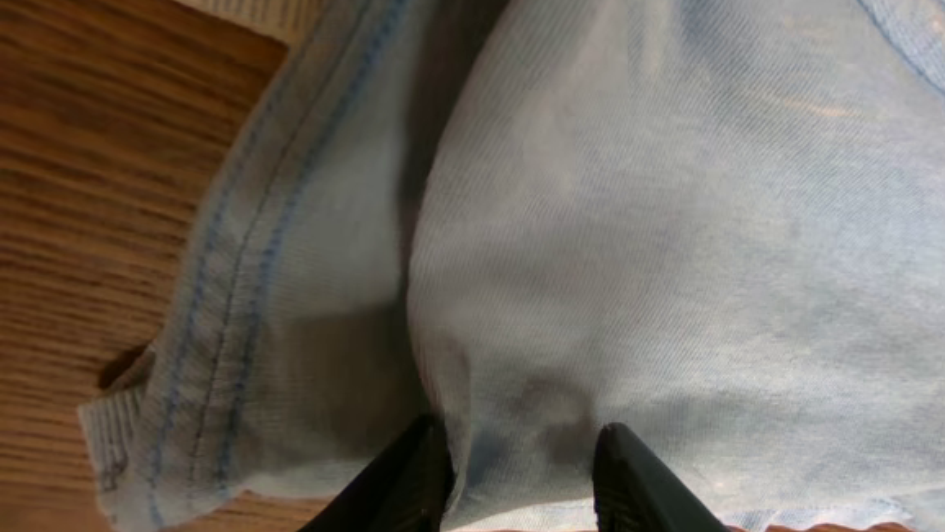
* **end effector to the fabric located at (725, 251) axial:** 1 in
